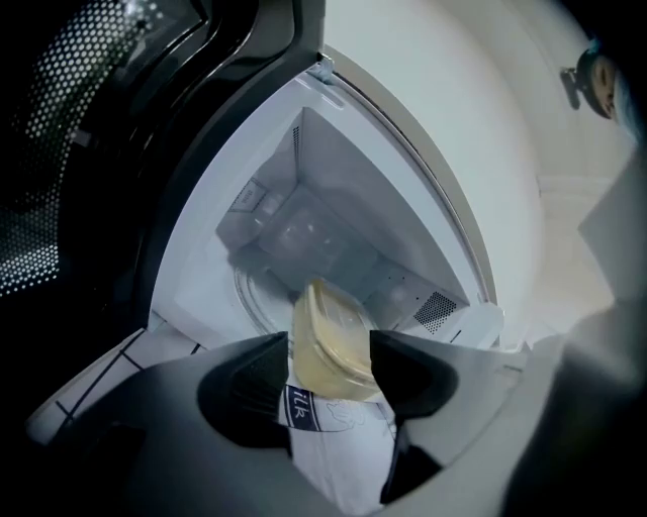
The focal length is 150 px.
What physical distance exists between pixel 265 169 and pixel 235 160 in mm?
95

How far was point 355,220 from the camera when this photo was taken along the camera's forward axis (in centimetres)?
33.4

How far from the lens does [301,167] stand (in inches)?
7.73

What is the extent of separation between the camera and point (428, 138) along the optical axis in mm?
396

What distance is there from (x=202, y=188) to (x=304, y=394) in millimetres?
229

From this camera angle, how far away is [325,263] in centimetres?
39.5

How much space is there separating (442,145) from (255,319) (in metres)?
0.724

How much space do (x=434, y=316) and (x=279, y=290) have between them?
243mm

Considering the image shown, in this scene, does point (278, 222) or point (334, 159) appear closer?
point (334, 159)

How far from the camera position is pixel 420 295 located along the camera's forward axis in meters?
0.236

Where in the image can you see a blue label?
(299, 408)

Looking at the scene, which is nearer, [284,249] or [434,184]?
[434,184]

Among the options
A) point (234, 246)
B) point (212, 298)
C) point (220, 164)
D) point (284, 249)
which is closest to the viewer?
point (220, 164)

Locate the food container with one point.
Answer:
(327, 322)

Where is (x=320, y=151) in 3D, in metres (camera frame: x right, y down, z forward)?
(-0.004, -0.098, 0.124)

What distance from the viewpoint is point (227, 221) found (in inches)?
7.22

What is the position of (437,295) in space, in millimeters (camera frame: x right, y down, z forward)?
(178, 59, 208)

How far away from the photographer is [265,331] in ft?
0.448

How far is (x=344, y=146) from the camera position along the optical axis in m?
0.094
